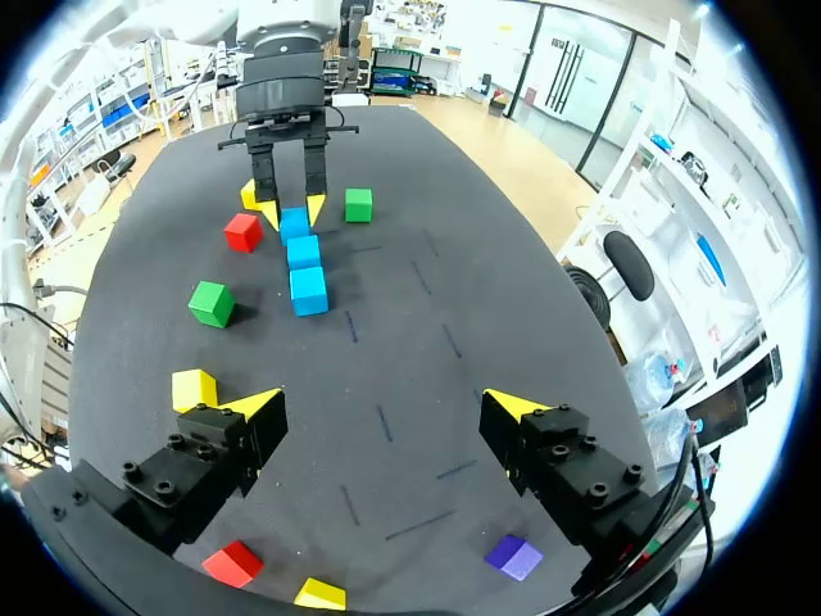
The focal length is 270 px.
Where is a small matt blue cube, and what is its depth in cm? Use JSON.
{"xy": [309, 294], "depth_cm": 21.6}
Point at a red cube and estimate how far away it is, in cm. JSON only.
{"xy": [244, 231], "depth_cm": 24.7}
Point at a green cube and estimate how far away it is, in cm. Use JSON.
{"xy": [357, 198], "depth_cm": 29.6}
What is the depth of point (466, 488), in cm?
17.0
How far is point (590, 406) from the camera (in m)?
0.216
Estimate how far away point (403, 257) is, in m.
0.292
